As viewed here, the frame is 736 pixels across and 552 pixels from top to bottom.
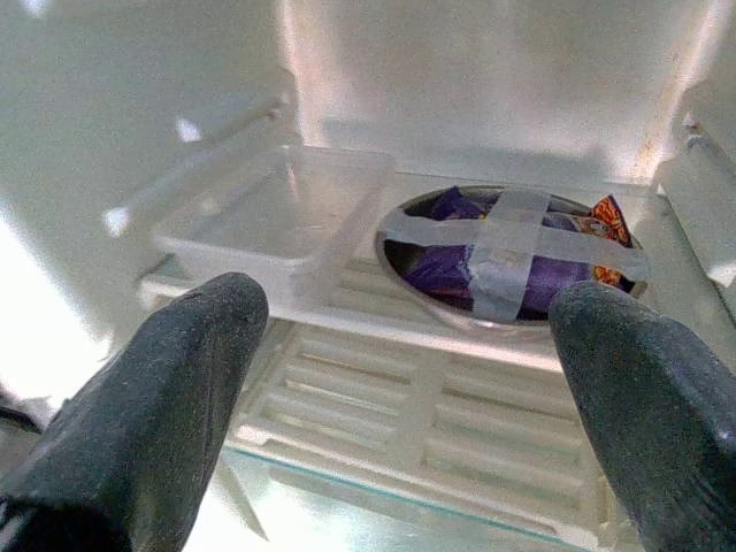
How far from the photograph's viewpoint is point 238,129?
1.300 ft

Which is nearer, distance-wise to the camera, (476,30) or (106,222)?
(106,222)

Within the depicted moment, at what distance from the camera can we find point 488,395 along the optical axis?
16.26 inches

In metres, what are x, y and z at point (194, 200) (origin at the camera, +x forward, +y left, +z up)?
(0.351, 0.129, 0.053)

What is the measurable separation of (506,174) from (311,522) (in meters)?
0.399

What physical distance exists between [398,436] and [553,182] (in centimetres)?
27.3

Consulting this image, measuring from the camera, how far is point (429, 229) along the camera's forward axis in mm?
301

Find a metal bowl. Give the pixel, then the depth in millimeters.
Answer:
[513,253], 267 millimeters

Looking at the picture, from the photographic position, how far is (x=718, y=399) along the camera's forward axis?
0.060 meters

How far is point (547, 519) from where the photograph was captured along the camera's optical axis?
12.95 inches

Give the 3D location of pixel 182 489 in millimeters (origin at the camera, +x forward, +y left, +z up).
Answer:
(66, 26, -31)

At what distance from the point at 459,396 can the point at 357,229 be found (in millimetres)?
191

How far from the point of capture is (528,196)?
1.084 feet

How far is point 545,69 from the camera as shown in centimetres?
39.2

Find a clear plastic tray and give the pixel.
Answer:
[282,213]

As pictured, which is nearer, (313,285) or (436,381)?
(313,285)

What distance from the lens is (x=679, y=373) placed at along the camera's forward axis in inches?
2.55

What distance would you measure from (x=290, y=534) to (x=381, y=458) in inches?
8.70
